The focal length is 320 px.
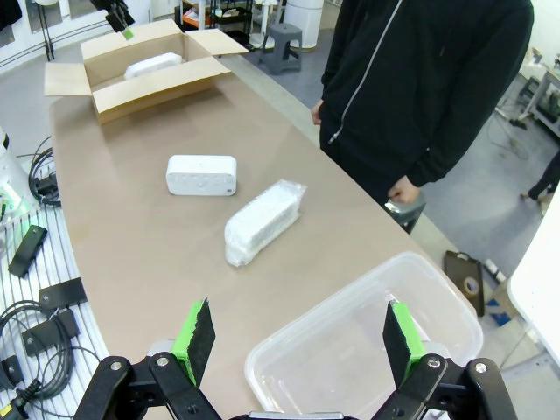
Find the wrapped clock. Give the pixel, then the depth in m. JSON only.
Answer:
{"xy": [261, 222], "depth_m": 0.512}

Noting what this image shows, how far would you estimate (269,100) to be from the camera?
2426 millimetres

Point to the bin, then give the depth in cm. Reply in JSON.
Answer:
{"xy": [438, 298], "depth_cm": 46.2}

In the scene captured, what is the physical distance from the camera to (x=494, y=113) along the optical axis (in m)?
3.15

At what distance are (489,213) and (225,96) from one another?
214.4 centimetres

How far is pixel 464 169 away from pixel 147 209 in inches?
98.60

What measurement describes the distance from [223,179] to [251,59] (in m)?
2.72

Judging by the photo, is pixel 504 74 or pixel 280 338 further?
pixel 504 74

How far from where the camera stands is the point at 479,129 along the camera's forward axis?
61.8 centimetres

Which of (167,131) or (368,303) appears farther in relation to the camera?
(167,131)

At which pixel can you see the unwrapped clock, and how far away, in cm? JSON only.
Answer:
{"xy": [200, 174], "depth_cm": 57.9}

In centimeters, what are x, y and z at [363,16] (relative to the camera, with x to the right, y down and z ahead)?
(20.6, -49.5, 65.9)

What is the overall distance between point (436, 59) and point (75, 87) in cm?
86.5

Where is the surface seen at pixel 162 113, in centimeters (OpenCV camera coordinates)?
(-31.8, -27.8, 78.7)

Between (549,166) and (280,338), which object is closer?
(280,338)

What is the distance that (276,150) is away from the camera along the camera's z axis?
739mm

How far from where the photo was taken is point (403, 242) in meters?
0.62

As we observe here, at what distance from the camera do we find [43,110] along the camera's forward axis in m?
2.08

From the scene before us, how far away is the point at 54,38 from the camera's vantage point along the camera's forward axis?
9.148 ft

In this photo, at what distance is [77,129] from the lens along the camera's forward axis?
0.72 metres
